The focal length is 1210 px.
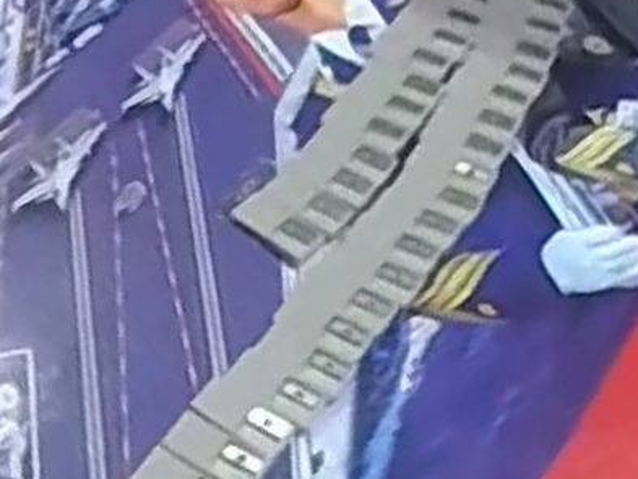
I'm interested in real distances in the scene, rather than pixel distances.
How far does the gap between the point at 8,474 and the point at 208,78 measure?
0.166m

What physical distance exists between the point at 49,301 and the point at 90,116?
0.077 m

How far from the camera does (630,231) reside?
412 millimetres

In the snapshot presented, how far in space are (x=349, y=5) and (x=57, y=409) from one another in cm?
19.9

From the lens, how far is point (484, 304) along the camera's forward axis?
1.249ft

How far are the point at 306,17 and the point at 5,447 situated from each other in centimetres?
20.4

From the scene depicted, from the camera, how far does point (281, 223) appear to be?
0.384 meters

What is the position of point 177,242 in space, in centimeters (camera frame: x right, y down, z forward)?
(-4.4, 0.1, 37.7)

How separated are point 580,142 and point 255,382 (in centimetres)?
15.5

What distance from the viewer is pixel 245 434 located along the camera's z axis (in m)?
0.337

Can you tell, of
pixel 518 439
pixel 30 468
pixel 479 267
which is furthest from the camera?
pixel 479 267

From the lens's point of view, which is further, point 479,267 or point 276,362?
point 479,267

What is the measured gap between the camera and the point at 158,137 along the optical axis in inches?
15.79

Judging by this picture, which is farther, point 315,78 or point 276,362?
point 315,78

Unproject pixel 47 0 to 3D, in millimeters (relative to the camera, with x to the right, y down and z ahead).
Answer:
(-98, -87, 430)

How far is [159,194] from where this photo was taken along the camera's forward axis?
386mm

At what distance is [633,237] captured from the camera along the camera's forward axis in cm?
41.0

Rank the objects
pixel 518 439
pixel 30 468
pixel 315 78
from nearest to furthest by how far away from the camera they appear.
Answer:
pixel 30 468 → pixel 518 439 → pixel 315 78

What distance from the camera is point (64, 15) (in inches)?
16.88

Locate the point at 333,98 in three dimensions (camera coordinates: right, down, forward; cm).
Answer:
(0.5, -4.9, 42.4)

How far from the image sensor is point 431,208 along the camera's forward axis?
0.399 m

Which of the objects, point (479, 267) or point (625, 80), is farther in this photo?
point (625, 80)

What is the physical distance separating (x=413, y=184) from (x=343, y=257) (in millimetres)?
40
